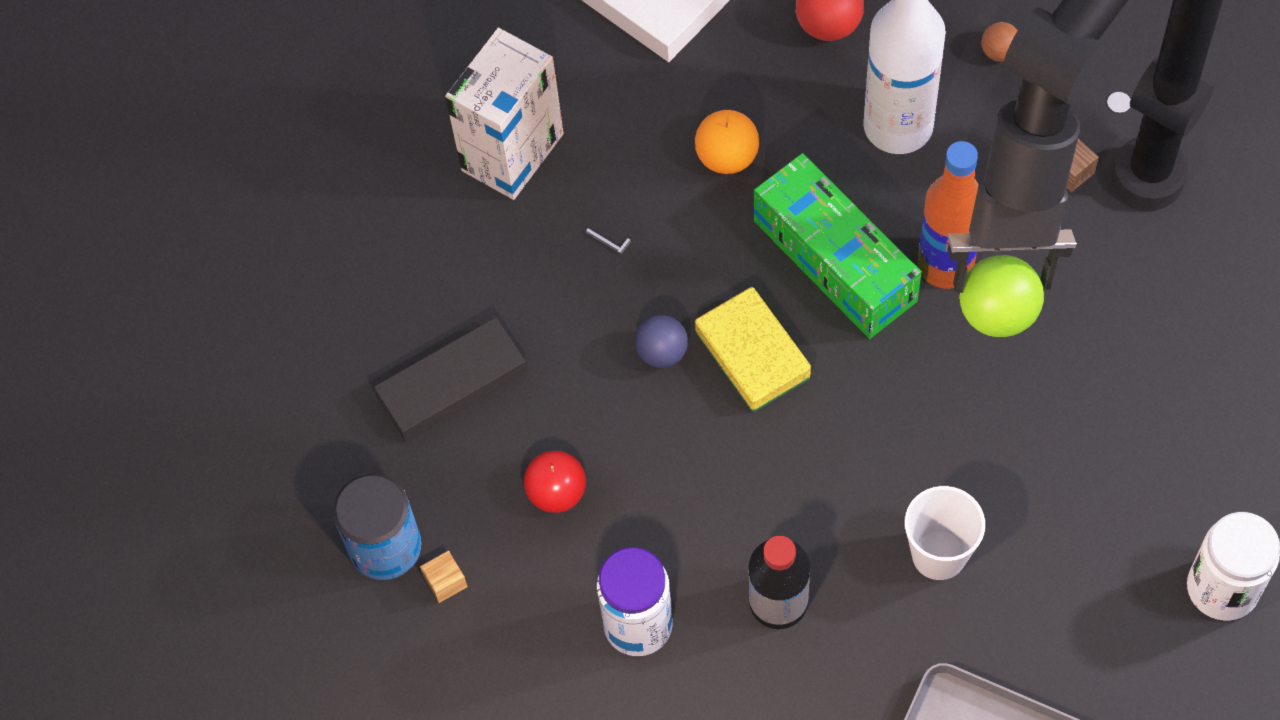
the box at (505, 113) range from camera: 8.3ft
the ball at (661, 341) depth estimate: 8.4ft
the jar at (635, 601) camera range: 7.7ft
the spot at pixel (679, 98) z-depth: 8.9ft
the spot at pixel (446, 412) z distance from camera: 8.4ft
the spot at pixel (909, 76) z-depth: 8.3ft
